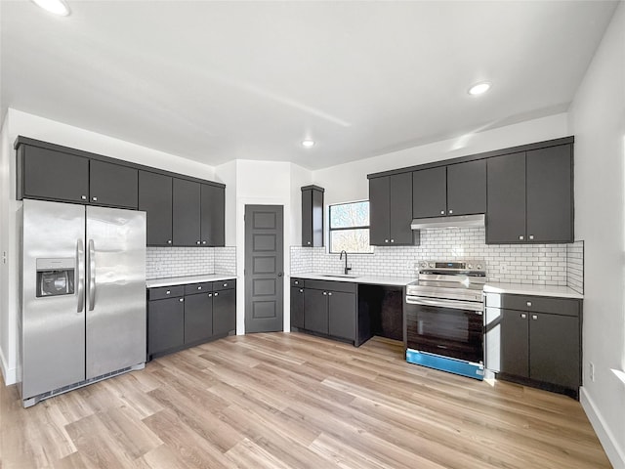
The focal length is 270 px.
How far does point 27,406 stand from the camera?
7.57 feet

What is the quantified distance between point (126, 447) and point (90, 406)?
0.77m

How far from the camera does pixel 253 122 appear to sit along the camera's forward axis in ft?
10.2

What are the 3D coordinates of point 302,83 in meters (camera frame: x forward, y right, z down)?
(2.37, -0.09, -1.32)

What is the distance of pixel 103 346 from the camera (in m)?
2.74

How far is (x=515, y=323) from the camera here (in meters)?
2.66

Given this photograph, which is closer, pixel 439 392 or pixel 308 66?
pixel 308 66

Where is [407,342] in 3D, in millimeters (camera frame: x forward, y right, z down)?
(3211, 1128, 1278)

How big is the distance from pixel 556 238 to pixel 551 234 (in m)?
0.05

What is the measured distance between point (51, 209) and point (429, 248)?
13.8 feet

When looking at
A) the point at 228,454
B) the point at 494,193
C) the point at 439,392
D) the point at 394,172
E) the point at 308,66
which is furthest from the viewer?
the point at 394,172

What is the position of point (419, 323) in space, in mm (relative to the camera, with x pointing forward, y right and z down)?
(3145, 1240, 1036)

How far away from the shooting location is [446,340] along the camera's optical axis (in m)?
2.97

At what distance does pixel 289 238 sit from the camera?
177 inches

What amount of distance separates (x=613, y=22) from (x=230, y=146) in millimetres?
3706

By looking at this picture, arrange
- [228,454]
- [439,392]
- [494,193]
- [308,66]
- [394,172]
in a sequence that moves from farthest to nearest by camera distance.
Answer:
[394,172] → [494,193] → [439,392] → [308,66] → [228,454]

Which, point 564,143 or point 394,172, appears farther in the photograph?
point 394,172

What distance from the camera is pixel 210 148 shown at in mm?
3906

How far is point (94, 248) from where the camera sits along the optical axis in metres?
2.67

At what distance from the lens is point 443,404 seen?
2336 mm

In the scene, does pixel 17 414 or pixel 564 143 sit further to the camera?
pixel 564 143

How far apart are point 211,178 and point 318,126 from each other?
246 centimetres

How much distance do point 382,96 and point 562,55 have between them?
133cm
